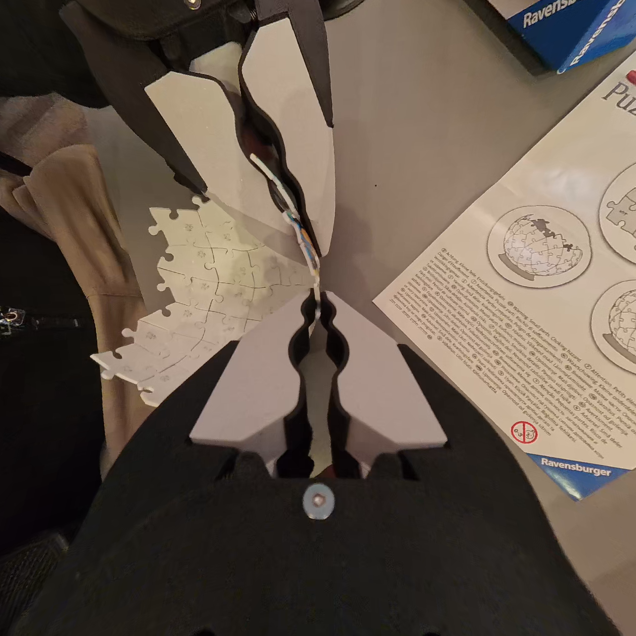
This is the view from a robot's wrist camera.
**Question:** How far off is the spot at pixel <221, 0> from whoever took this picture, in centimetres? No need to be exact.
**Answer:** 10

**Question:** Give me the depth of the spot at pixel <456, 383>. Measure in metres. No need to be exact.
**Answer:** 0.16

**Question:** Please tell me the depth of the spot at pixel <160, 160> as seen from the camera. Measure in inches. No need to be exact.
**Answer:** 10

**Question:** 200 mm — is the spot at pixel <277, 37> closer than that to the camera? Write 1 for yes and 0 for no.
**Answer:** 1

